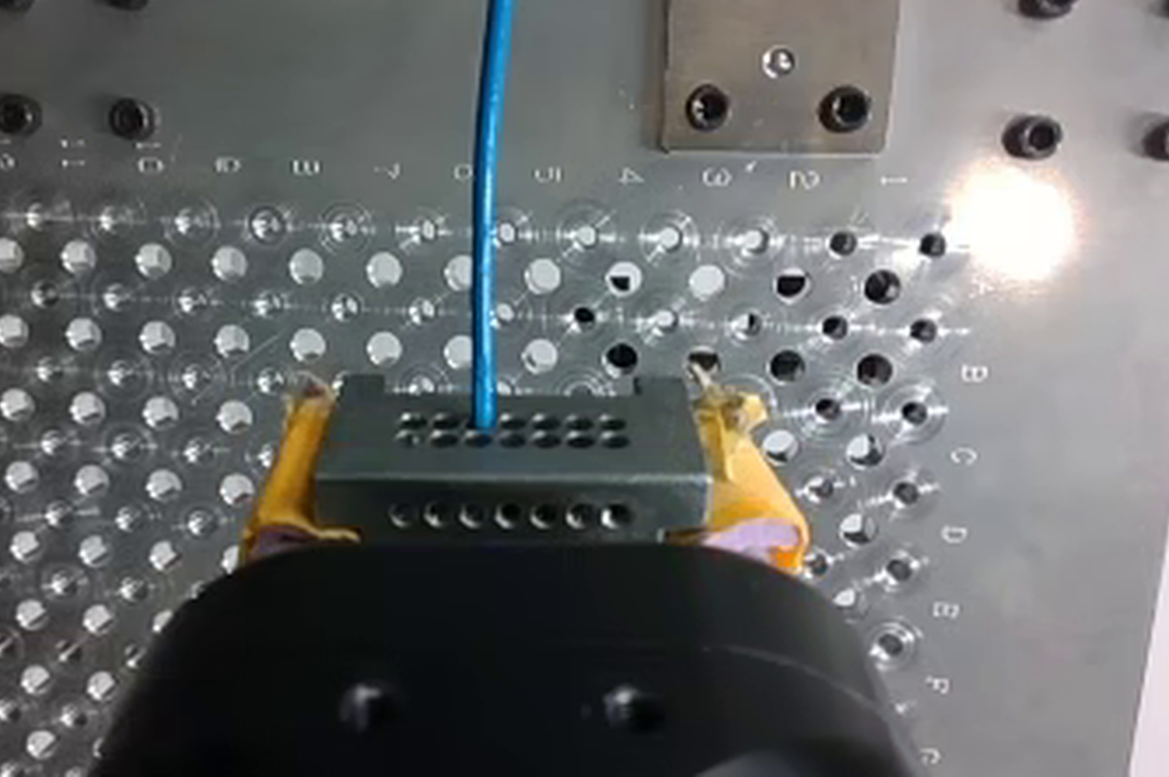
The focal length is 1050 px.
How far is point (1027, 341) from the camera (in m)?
0.262
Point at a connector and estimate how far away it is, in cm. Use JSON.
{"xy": [505, 449], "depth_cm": 11.6}
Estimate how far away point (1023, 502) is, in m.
0.274
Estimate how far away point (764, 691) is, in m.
0.075
